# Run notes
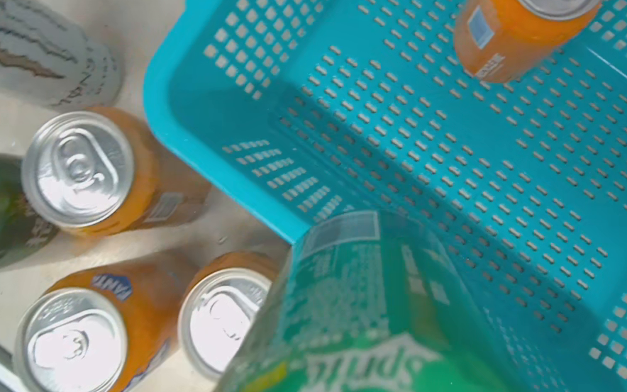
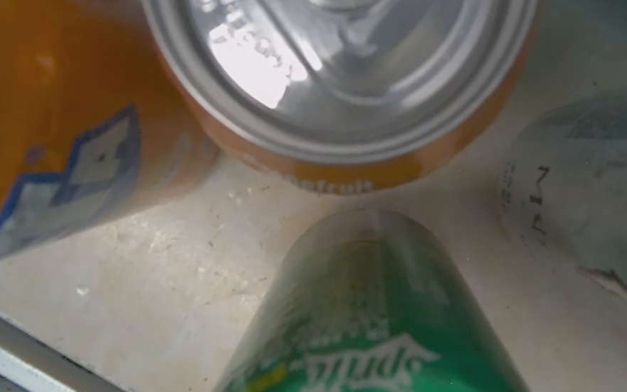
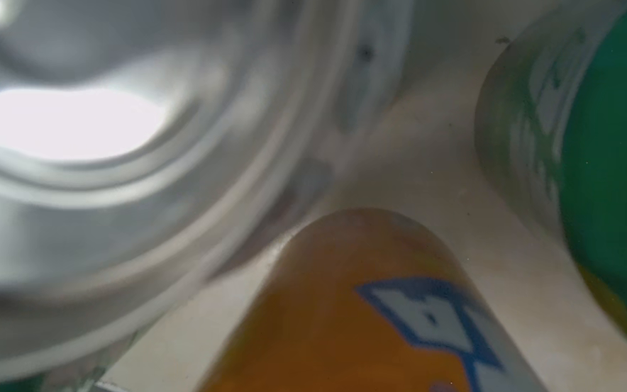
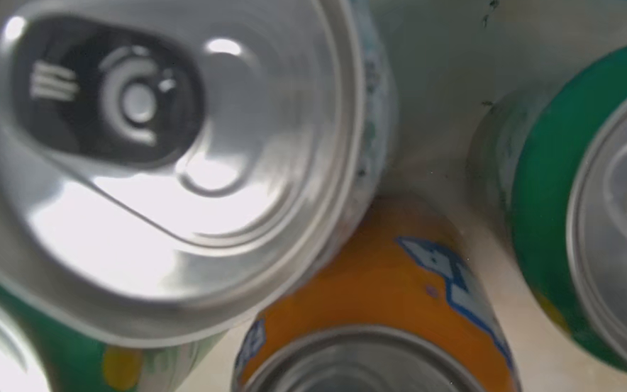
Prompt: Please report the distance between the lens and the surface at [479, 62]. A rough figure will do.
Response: 7in

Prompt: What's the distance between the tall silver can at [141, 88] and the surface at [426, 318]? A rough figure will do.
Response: 2in

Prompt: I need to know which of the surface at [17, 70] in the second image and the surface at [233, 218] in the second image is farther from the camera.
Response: the surface at [233, 218] in the second image

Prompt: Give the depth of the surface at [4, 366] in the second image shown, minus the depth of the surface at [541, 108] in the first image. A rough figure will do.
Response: -5in

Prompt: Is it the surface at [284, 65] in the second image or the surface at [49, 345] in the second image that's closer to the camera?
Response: the surface at [284, 65] in the second image

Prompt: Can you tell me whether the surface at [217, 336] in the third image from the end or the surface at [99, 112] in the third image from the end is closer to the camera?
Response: the surface at [99, 112] in the third image from the end

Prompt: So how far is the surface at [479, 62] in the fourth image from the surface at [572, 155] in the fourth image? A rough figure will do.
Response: 4in

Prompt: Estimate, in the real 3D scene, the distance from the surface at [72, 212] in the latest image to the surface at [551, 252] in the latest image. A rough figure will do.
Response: 3in

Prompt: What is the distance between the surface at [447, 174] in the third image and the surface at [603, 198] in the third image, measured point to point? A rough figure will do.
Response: 4in

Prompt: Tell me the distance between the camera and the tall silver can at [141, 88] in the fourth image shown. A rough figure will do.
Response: 2in

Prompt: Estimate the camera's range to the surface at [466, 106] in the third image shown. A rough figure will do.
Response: 6in

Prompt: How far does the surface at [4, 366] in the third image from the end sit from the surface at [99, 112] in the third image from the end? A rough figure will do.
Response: 6in

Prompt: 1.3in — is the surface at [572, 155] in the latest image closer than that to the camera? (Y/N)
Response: N

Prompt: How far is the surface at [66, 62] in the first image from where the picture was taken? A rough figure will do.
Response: 12in

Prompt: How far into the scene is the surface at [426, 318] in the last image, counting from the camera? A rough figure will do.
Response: 3in

